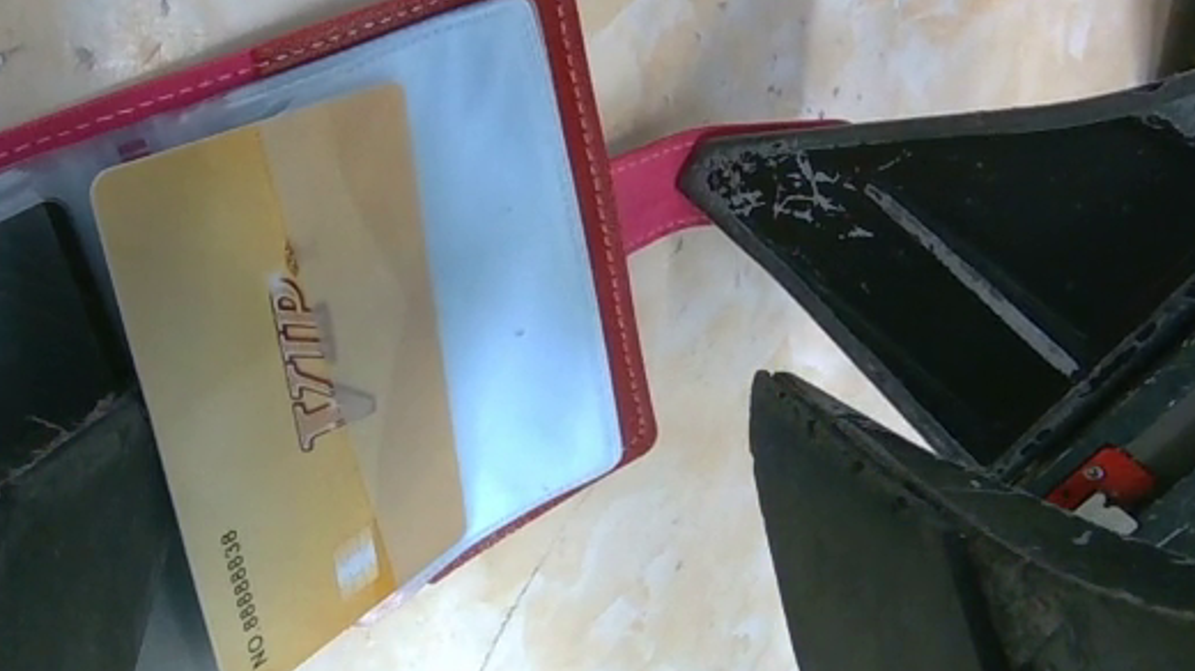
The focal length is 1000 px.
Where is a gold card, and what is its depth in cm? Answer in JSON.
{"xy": [263, 221], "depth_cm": 14.0}
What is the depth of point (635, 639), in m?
0.24
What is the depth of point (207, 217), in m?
0.13
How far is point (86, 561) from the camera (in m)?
0.11
